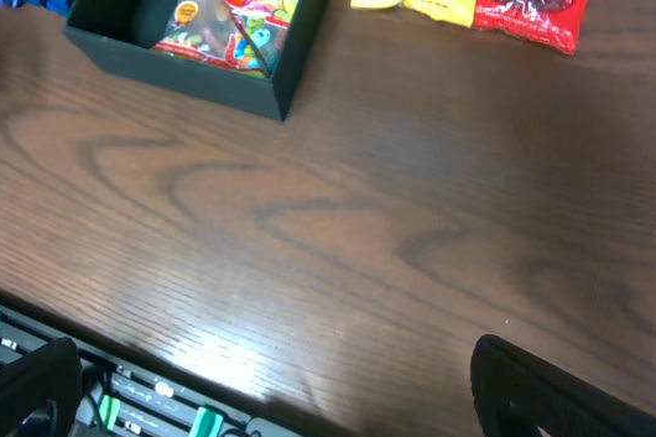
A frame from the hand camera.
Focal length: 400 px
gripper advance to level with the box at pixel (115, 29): 37.6 cm.
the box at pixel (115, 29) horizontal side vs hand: Left.
